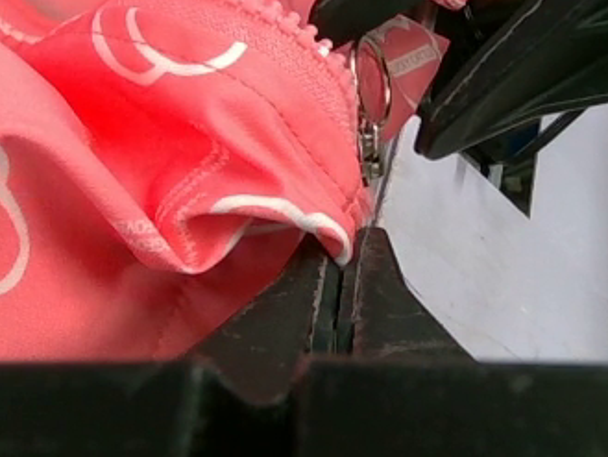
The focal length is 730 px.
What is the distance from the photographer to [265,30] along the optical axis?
0.394 ft

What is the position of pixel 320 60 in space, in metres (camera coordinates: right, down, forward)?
(0.003, -0.029, 0.126)

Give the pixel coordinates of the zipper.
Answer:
(370,147)

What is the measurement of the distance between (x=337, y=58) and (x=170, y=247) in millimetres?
45

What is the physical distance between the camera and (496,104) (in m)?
0.139

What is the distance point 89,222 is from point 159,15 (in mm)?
37

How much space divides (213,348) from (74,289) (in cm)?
4.8

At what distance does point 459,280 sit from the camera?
0.398 meters

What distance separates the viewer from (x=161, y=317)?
0.136 meters

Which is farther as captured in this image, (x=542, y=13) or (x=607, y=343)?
(x=607, y=343)

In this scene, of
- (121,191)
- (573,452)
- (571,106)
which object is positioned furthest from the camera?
(571,106)

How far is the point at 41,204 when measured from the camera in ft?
0.403

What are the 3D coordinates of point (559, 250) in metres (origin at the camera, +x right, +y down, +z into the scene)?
(0.170, 0.015, 0.472)

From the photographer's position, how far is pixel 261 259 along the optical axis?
129 millimetres

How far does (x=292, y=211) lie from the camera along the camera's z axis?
0.113 metres

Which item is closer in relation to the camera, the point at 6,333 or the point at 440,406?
the point at 440,406

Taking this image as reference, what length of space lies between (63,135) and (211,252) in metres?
0.030

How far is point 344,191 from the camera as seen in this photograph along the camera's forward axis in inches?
4.86
